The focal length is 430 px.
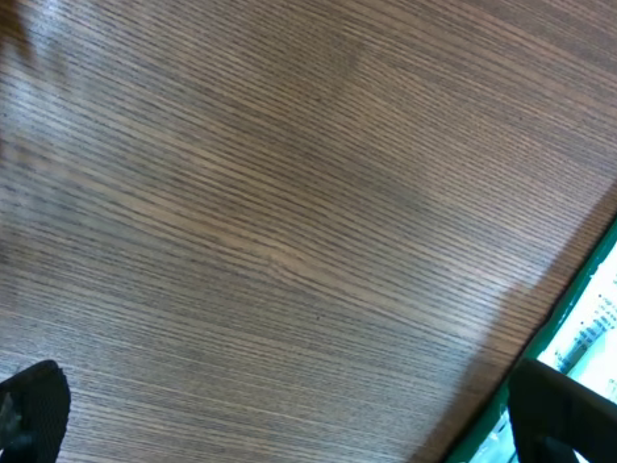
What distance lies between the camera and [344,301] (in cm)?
18.5

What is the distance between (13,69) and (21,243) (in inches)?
2.46

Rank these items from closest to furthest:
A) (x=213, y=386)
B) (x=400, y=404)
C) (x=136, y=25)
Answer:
(x=136, y=25), (x=213, y=386), (x=400, y=404)

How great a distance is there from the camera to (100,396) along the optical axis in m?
0.167

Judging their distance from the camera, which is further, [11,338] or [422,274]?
[422,274]

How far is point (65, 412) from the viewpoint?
0.092 metres

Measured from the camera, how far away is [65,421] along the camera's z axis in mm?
92

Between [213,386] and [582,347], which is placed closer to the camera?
[213,386]

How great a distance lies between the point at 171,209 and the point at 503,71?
0.497 feet

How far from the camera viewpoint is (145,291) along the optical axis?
165 mm

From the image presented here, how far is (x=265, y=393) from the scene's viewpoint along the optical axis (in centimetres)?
18.2

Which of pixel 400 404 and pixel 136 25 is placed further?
pixel 400 404

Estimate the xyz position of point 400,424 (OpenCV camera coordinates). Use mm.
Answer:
(43, 90, 200)

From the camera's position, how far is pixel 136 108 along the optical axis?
0.511 ft

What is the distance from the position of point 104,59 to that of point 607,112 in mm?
218

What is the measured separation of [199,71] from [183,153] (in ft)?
0.102

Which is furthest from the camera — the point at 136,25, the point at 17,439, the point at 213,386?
the point at 213,386

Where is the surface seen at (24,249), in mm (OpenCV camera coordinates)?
(-106, 7, 153)

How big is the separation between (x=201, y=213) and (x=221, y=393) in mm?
77

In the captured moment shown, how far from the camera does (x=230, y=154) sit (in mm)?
166

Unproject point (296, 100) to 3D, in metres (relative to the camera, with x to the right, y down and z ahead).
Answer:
(-0.005, -0.052, 0.169)

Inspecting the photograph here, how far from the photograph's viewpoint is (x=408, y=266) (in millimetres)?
189

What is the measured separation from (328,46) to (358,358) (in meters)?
0.132
